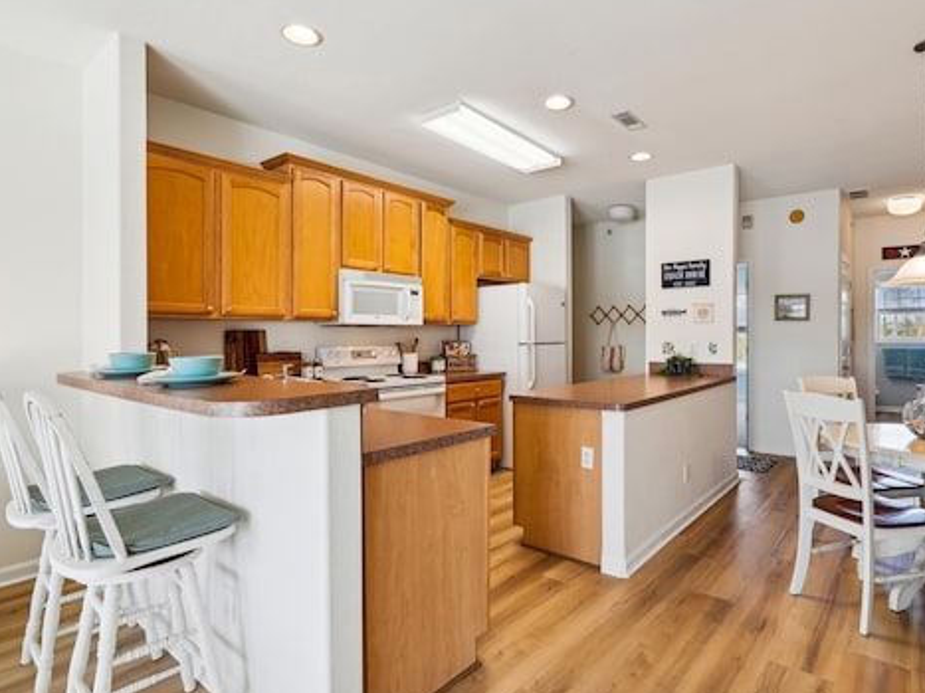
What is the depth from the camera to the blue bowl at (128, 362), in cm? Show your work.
Edge pixels: (108, 360), (154, 361)
Physical span parallel to the image plane ≈ 16.9 cm
Span in pixels = √((154 - 108)² + (361 - 360)²) = 46 px
Focal length ≈ 520 px
Depth = focal length · physical span / span in pixels = 520 · 16.9 / 46 = 191.0 cm
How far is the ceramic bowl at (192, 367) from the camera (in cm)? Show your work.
Edge pixels: (168, 367), (222, 365)
Physical span parallel to the image plane ≈ 16.4 cm
Span in pixels = √((222 - 168)² + (367 - 365)²) = 54 px
Depth = focal length · physical span / span in pixels = 520 · 16.4 / 54 = 157.9 cm
